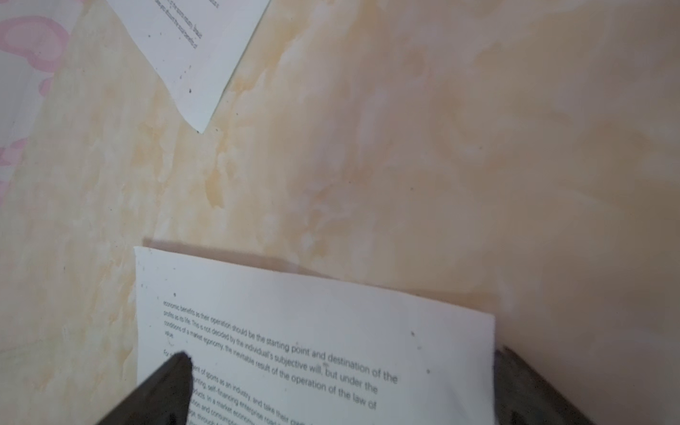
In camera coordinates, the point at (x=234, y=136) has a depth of 16 centimeters.
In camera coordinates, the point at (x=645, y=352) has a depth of 8 centimeters.
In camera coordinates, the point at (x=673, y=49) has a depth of 8 centimeters.
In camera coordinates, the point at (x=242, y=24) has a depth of 16 centimeters.
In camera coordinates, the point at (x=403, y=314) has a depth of 12 centimeters.
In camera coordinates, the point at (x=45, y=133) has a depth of 32 centimeters.
